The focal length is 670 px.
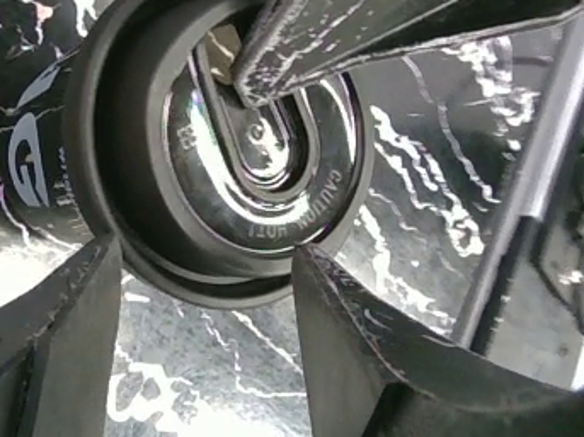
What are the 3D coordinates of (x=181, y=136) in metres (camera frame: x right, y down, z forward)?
(-0.025, -0.018, 0.145)

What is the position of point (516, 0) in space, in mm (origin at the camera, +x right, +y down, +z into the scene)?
(52, -50, 156)

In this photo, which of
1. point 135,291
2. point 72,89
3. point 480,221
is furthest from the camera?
point 480,221

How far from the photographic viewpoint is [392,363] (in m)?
0.084

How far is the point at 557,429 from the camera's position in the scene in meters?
0.046

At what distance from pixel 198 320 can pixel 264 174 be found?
0.438 ft

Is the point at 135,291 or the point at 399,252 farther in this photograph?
the point at 399,252

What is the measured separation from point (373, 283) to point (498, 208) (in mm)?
138

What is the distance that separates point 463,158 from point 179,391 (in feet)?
0.791

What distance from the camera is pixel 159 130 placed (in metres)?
0.138

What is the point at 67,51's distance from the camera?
23.5 cm

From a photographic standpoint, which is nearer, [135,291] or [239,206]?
[239,206]

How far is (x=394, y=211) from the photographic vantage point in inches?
14.80

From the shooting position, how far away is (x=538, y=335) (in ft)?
1.598

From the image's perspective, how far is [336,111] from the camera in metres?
0.179

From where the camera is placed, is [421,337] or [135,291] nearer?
[421,337]

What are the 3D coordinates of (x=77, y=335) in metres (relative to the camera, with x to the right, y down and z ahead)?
(-0.032, 0.018, 0.098)

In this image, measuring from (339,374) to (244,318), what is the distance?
0.198 meters

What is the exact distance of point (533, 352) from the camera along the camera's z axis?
482mm

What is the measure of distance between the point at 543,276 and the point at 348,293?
1.349 ft

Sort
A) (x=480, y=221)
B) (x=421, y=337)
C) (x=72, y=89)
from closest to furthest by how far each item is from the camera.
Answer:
(x=421, y=337) → (x=72, y=89) → (x=480, y=221)

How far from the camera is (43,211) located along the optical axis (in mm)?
205

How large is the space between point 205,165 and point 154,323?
0.436ft
